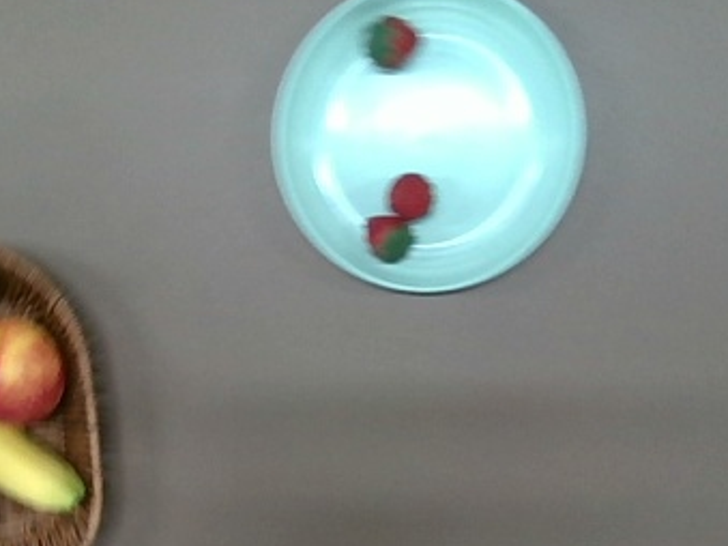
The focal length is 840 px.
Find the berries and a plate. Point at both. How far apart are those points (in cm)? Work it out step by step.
Berries: pixel (387, 237), depth ≈ 55.2 cm
Plate: pixel (488, 106), depth ≈ 54.4 cm
Offset in the image plane ≈ 10.7 cm
Depth offset = 55.2 - 54.4 = 0.8 cm
Distance = sqrt(offset in the image plane^2 + depth offset^2) = sqrt(10.7^2 + 0.8^2) = 10.7 cm
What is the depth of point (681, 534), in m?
0.59
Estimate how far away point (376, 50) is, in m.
0.54
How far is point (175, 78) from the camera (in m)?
0.57
